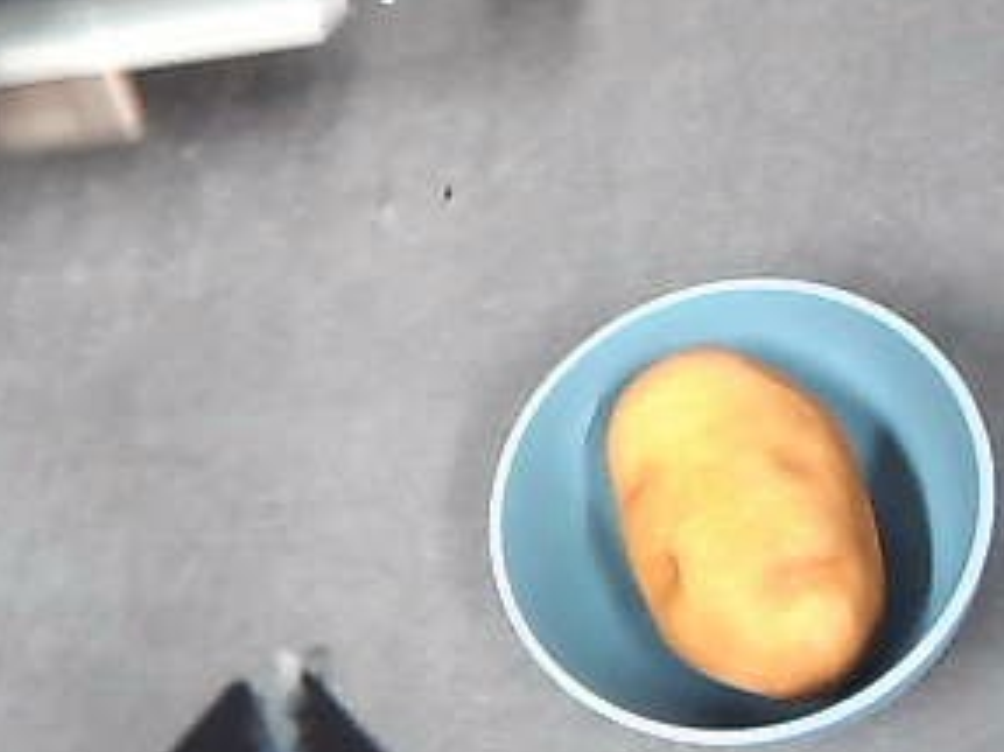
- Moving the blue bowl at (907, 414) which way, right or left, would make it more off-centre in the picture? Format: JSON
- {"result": "right"}
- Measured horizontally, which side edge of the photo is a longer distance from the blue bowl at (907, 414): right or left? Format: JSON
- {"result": "left"}
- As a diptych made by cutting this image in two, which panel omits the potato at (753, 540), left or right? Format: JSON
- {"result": "left"}
